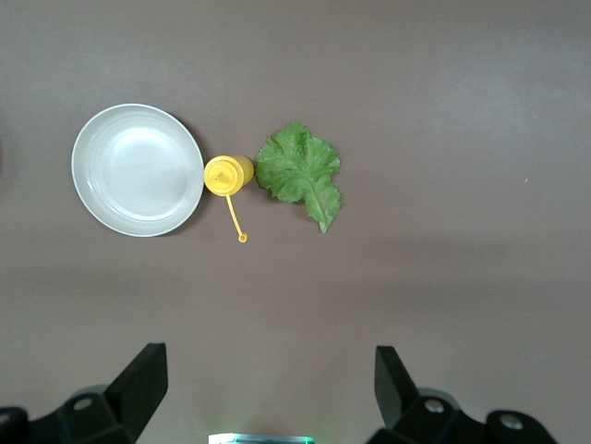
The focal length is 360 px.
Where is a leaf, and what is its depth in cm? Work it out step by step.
Position in the image: (296, 162)
Edge pixels: (265, 143), (340, 198)
Span in the image = √((340 - 265)² + (198 - 143)²) = 93 px
Physical span ≈ 14.4 cm
Distance = focal length · physical span / span in the image = 360 · 14.4 / 93 = 55.7 cm
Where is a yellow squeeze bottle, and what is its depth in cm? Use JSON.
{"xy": [228, 173], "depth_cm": 40.8}
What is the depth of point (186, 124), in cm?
54.4
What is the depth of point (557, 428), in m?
0.667
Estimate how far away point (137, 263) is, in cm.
59.1
